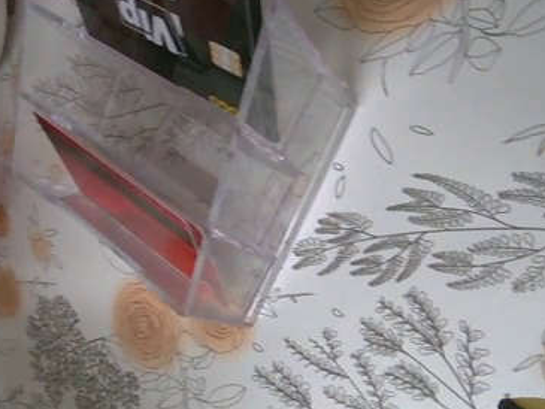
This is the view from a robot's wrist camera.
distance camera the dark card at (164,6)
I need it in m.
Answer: Its depth is about 0.164 m.
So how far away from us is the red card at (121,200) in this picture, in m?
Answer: 0.208 m.
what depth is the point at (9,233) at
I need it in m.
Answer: Around 0.303 m.
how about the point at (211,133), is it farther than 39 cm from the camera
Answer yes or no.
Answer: no
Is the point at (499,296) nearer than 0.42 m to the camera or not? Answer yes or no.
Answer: yes
